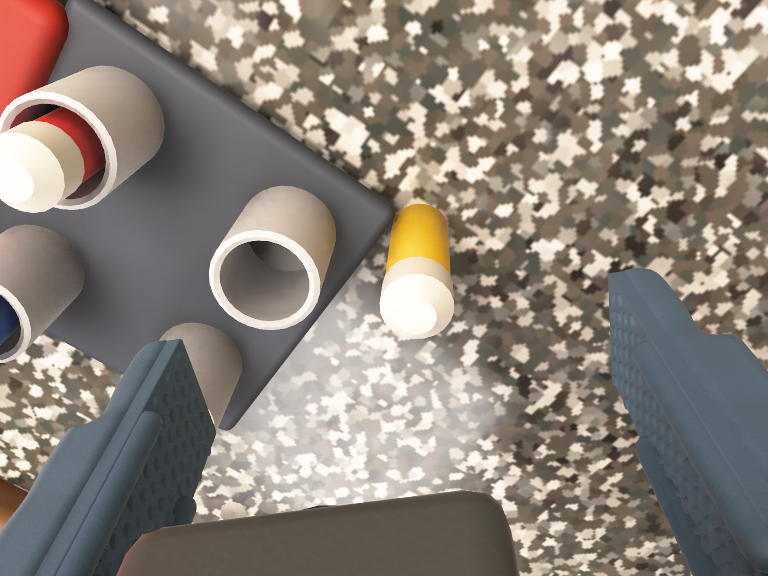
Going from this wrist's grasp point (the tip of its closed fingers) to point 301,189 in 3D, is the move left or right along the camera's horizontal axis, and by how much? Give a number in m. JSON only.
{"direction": "left", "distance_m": 0.028}

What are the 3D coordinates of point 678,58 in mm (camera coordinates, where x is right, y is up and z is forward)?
(82, 64, 189)

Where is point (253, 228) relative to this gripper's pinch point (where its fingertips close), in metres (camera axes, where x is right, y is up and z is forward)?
(-0.037, 0.031, 0.020)

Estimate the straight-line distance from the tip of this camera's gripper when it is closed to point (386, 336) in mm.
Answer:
81

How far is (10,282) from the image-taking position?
0.191 meters

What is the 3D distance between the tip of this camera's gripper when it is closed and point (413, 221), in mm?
57

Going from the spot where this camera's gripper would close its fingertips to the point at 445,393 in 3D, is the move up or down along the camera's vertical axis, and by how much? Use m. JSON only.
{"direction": "down", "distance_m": 0.022}

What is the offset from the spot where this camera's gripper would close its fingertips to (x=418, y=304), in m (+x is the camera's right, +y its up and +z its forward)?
(0.005, 0.012, 0.011)

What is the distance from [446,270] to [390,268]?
0.015 metres

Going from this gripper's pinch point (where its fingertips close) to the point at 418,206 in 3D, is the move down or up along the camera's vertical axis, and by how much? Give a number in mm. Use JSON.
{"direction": "up", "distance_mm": 41}

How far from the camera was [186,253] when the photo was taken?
0.219 m

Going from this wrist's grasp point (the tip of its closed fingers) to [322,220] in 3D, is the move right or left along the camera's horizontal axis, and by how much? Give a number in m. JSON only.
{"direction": "left", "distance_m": 0.021}

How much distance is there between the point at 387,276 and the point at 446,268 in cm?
1.7

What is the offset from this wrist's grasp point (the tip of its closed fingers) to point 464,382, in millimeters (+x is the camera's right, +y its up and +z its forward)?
(25, -18, 87)

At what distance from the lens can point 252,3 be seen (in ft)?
0.622

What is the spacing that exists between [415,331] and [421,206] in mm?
54

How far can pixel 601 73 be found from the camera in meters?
0.193

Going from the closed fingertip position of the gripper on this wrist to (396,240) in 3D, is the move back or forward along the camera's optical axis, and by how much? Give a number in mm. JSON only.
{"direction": "forward", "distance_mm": 39}

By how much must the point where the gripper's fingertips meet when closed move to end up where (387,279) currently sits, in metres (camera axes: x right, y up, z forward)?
(-0.003, 0.018, 0.019)

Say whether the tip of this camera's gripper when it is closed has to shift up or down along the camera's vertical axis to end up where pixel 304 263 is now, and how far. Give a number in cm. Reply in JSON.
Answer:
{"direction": "up", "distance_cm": 2.2}
